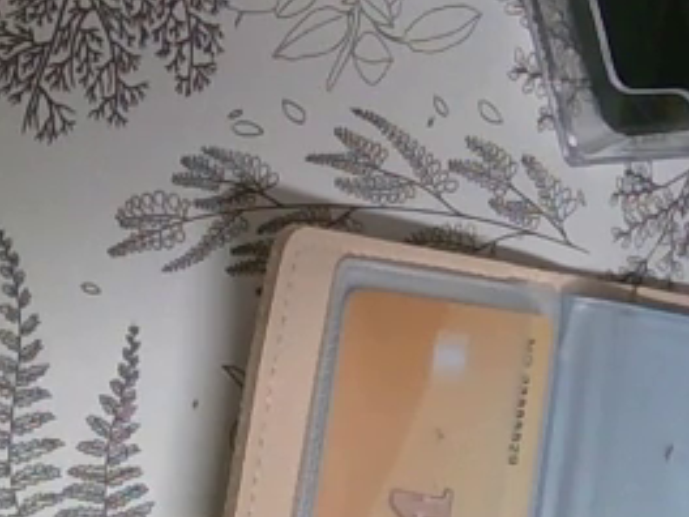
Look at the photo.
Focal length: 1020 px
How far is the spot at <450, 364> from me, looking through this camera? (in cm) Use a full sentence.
From the viewpoint of this photo, the spot at <450, 364> is 19.5 cm away.
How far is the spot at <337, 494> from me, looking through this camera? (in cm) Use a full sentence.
The camera's distance to the spot at <337, 494> comes out to 18.2 cm.
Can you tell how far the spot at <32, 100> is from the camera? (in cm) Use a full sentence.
The spot at <32, 100> has a depth from the camera of 15.5 cm.
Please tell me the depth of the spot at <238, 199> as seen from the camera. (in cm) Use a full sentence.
The z-distance from the camera to the spot at <238, 199> is 17.8 cm.
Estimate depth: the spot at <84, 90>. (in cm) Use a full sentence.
In this image, the depth of the spot at <84, 90> is roughly 16.0 cm.
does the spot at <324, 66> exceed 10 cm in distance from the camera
yes
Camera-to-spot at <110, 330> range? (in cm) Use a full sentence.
The camera is separated from the spot at <110, 330> by 16.5 cm.
